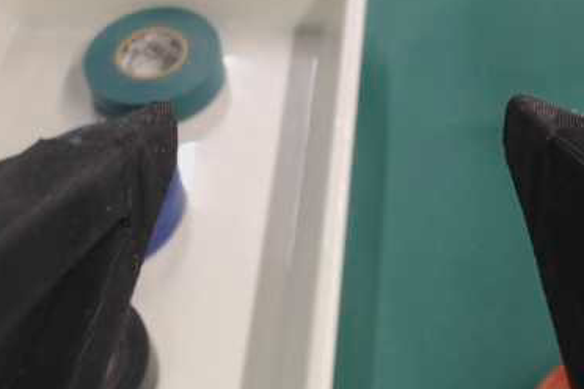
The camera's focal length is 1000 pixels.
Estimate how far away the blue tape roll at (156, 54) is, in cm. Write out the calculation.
Physical size ≈ 6.9 cm
Edge pixels: (85, 64), (222, 64)
Apparent size = 222 − 85 = 137 px
Distance = focal length × physical size / apparent size = 1000 × 6.9 / 137 = 50.4 cm
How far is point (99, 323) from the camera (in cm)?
13.7
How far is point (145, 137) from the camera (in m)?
0.154
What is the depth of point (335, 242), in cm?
40.7
